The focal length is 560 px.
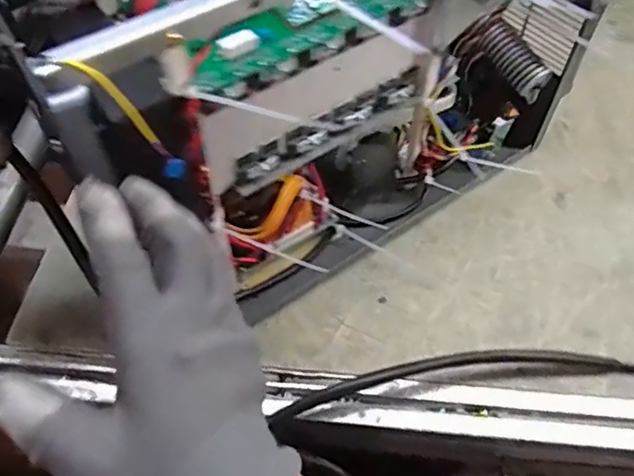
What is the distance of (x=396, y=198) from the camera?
0.60 meters

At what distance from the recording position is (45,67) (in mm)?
263

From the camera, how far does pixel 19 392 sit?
222 millimetres

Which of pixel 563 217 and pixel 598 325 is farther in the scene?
pixel 563 217

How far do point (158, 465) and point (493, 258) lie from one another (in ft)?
1.36

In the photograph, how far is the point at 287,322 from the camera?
0.51 m

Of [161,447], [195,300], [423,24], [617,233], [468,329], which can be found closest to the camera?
[161,447]

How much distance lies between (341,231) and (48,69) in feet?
1.10

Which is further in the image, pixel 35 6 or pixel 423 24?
pixel 423 24

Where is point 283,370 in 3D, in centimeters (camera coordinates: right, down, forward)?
(-3.0, 11.1, 49.2)

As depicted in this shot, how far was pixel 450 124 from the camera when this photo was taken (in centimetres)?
60.2

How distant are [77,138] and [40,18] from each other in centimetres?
15.8

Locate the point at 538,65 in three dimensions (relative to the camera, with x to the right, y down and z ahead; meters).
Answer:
(0.212, -0.167, 0.535)

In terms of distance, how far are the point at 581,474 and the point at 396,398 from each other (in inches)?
6.56

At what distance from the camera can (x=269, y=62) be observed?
346mm

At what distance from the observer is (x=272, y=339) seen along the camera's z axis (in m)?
0.51

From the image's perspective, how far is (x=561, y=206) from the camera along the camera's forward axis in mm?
585

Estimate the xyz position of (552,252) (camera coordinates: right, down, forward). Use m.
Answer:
(0.228, 0.011, 0.556)

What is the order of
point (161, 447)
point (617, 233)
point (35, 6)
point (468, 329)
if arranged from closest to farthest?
point (161, 447) < point (35, 6) < point (468, 329) < point (617, 233)

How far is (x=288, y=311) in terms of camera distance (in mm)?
518

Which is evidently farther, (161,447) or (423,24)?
(423,24)

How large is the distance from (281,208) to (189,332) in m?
0.23

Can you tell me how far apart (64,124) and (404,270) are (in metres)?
0.36
